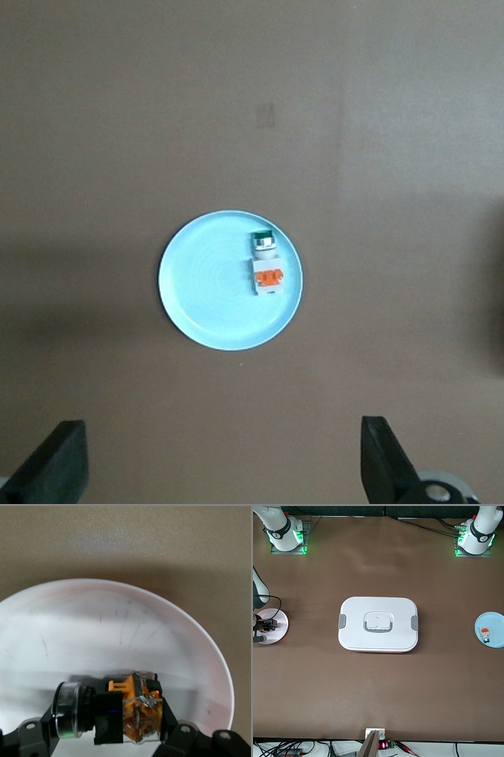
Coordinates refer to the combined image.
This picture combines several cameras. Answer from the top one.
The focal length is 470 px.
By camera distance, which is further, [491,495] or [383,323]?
[491,495]

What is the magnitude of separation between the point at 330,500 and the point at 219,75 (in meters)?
0.607

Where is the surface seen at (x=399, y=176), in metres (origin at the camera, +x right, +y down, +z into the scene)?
(0.189, -0.098, 0.597)

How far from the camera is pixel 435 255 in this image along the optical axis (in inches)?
24.17

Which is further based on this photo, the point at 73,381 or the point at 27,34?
the point at 73,381

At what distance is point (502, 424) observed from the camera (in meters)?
0.654

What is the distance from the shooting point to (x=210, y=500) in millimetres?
671

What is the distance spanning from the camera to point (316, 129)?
0.586 meters

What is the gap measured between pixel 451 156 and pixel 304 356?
1.073 ft

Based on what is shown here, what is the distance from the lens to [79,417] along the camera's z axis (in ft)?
2.125

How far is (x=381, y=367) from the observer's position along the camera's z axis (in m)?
0.639

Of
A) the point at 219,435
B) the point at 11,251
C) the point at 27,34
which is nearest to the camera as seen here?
the point at 27,34

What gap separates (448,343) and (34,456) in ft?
1.999

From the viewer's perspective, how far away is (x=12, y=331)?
62.7 centimetres

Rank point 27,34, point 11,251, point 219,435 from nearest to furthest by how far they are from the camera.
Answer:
1. point 27,34
2. point 11,251
3. point 219,435

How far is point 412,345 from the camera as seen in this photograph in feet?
2.081

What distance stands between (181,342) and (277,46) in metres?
0.401

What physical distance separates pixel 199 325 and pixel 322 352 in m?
0.170

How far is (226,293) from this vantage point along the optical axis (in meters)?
0.618

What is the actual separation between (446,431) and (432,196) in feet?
1.101

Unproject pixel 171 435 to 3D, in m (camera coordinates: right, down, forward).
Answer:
(-0.114, 0.258, 0.653)

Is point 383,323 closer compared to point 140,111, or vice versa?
point 140,111

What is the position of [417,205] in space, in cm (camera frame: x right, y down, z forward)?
(21.5, -6.0, 60.3)
